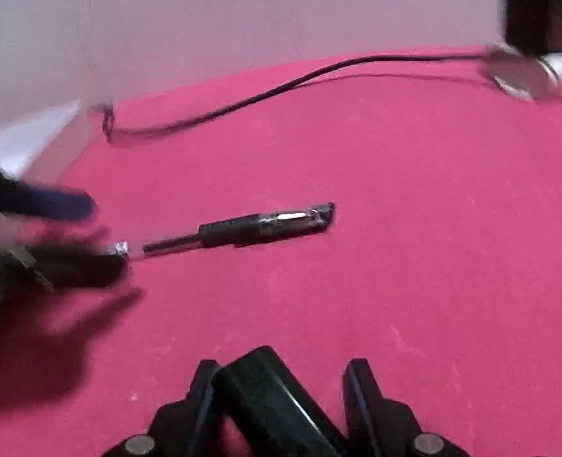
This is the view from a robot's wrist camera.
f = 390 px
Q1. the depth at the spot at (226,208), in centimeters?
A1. Depth: 20.8 cm.

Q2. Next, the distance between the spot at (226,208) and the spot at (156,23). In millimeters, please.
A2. Straight line: 241 mm.

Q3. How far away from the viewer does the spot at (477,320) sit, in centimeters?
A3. Roughly 12.6 cm from the viewpoint.

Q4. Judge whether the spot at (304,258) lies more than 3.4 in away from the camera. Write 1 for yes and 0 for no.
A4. 1

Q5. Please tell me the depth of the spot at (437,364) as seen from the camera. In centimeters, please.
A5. Maybe 11.9 cm.

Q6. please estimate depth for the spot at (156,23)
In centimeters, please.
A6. Its depth is about 32.8 cm.

